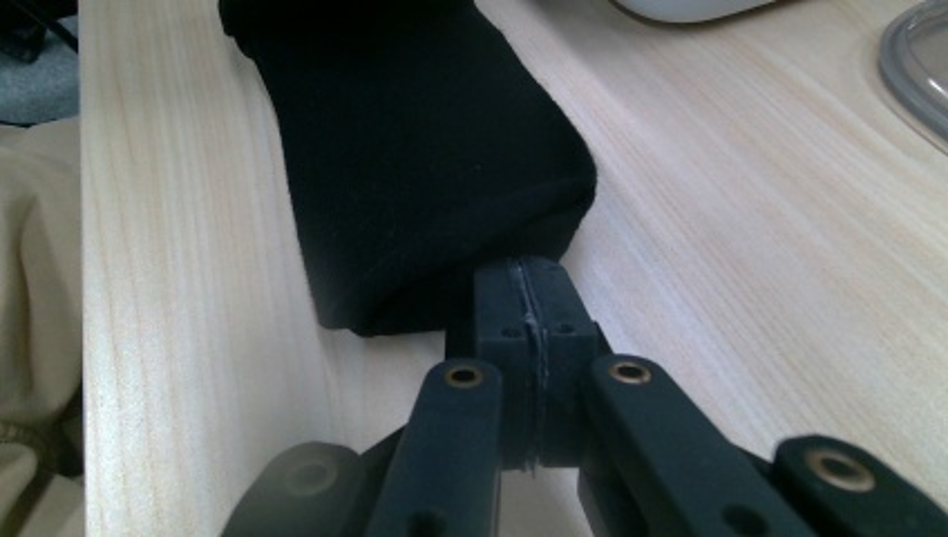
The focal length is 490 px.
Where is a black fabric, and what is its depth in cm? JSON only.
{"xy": [443, 171], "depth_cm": 11.6}
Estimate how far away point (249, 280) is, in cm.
13.3
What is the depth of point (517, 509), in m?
0.096
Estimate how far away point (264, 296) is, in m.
0.130
